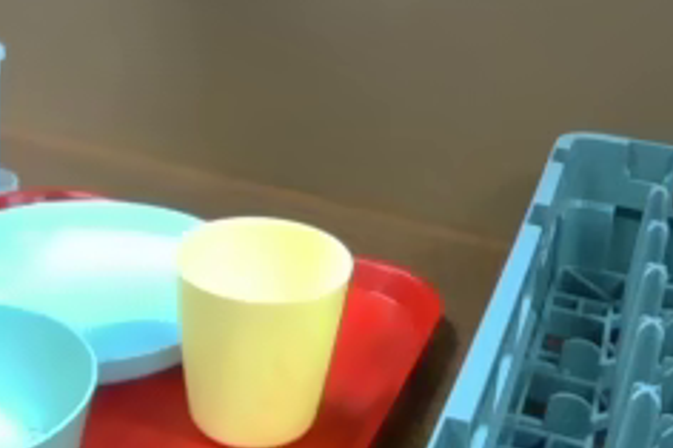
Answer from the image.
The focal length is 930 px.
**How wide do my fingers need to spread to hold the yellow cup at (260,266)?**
Around 6.3 centimeters

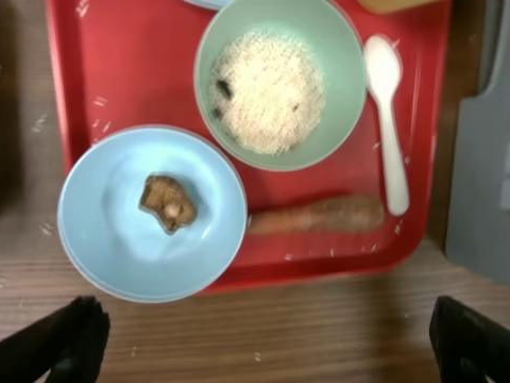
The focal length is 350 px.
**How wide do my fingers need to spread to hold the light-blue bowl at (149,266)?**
Around 11.8 centimeters

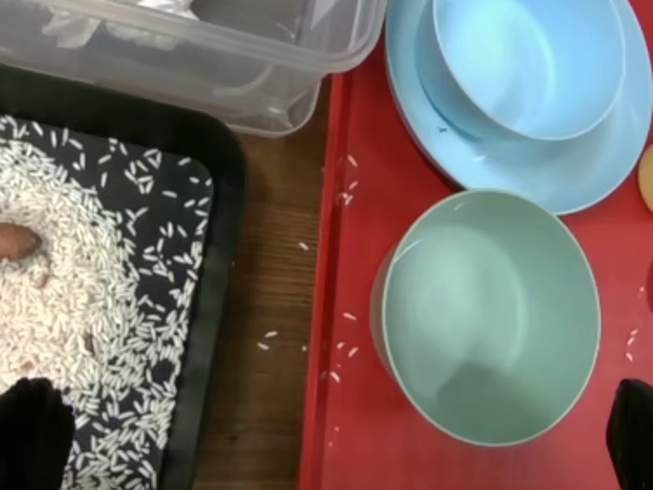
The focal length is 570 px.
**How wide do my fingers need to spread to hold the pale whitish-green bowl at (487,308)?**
Around 11.5 centimeters

